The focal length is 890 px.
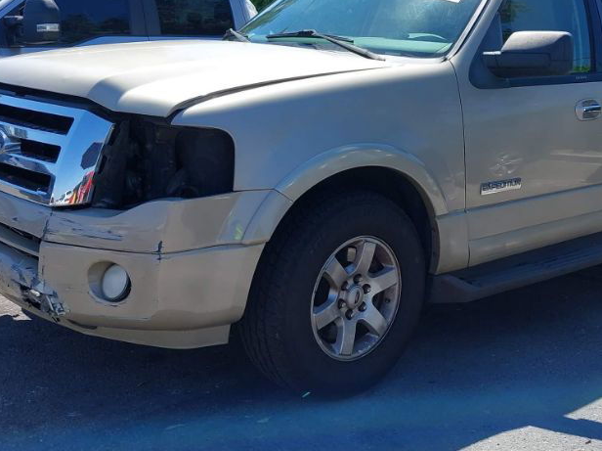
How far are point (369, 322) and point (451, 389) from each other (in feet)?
1.66

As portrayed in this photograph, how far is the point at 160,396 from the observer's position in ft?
12.6

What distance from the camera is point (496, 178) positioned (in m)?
4.11

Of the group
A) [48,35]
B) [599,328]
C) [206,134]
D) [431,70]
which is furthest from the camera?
[48,35]

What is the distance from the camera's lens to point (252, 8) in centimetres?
821

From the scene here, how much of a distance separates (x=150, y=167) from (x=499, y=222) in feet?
5.69

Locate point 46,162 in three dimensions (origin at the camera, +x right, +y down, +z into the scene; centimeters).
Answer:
(-98, -24, 352)

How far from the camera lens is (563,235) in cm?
460

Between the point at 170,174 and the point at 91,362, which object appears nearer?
the point at 170,174

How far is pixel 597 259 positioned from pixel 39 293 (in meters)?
2.86

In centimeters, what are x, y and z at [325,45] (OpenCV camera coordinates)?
(12, -87, 428)

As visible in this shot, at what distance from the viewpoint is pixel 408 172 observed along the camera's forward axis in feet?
12.3

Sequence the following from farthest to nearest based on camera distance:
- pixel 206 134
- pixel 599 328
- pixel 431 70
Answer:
pixel 599 328
pixel 431 70
pixel 206 134

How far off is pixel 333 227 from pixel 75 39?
4429 millimetres

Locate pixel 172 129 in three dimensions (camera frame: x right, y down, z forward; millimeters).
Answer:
(-474, -356, 3322)

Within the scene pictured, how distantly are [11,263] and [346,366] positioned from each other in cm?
139

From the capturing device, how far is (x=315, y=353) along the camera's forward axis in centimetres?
360

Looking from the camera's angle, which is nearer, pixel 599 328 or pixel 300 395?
pixel 300 395

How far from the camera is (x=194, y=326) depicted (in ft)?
11.1

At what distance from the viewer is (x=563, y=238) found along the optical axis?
461 cm

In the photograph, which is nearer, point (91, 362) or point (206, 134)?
point (206, 134)

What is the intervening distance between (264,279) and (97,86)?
970 millimetres

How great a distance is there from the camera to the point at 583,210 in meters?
4.65
